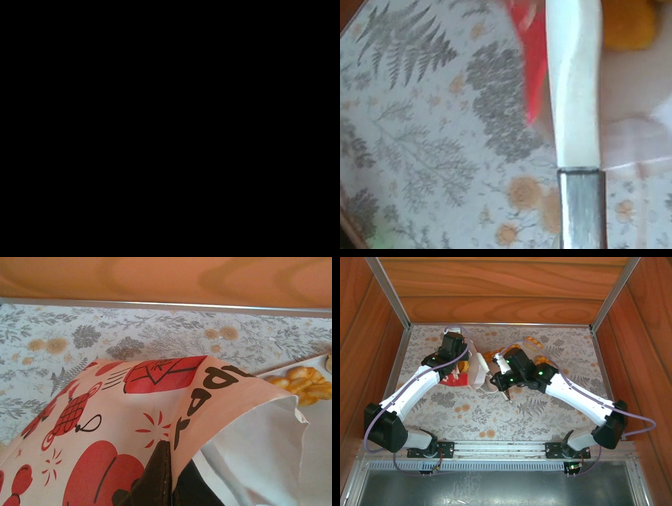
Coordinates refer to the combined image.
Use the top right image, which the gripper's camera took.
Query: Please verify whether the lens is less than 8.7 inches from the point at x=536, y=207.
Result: No.
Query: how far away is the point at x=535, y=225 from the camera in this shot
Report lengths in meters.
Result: 0.363 meters.
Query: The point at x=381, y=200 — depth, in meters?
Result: 0.465 meters.
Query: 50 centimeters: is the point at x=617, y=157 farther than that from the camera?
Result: No.
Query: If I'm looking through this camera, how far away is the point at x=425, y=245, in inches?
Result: 16.4 inches.
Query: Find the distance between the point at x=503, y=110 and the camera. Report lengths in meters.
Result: 0.420 meters.
